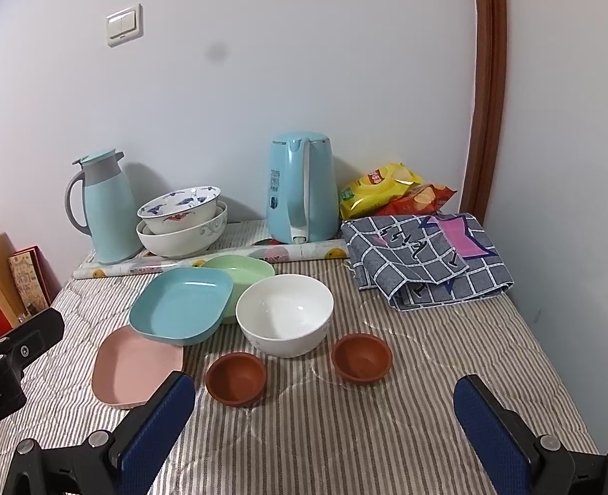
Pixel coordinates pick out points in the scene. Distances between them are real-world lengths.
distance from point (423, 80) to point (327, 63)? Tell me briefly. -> Straight-line distance, point (423, 80) to point (327, 63): 0.216 metres.
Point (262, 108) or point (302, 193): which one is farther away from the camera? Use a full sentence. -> Measured from the camera, the farther of point (262, 108) and point (302, 193) is point (262, 108).
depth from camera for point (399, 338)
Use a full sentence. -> The estimated depth of point (399, 338) from the camera is 0.384 metres.
